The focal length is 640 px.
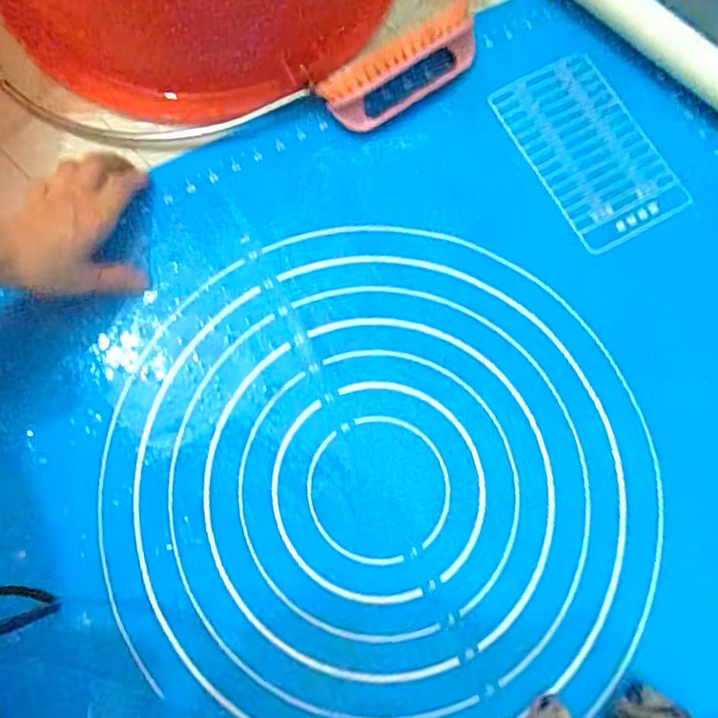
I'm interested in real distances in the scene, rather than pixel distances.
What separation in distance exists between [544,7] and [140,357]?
467mm

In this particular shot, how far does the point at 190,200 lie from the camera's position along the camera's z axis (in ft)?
1.656

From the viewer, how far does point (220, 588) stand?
46.5 cm

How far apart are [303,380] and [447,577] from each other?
173 millimetres

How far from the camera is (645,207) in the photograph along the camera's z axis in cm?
53.5

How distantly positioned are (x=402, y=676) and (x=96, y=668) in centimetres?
20.8

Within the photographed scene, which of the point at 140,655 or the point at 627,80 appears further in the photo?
the point at 627,80

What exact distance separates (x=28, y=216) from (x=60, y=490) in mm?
200

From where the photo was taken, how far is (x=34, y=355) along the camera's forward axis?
1.530 feet

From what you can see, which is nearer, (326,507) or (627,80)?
(326,507)

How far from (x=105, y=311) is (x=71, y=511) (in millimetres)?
149

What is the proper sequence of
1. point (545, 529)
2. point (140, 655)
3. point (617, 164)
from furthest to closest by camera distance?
point (617, 164) > point (545, 529) > point (140, 655)

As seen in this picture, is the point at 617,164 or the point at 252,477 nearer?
the point at 252,477

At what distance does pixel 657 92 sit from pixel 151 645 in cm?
59.7

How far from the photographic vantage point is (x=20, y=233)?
1.326 feet

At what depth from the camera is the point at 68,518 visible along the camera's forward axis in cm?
46.2

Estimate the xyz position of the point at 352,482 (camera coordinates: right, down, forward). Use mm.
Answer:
(-6, 90, 485)

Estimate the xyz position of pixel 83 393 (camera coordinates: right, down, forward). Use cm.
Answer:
(-20.8, 2.6, 47.2)

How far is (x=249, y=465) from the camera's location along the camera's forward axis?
0.481m

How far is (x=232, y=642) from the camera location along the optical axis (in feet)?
1.499

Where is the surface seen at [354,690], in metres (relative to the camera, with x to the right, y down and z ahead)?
(-0.005, 0.226, 0.456)

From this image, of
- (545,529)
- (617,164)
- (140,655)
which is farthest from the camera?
(617,164)

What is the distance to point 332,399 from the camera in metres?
0.488
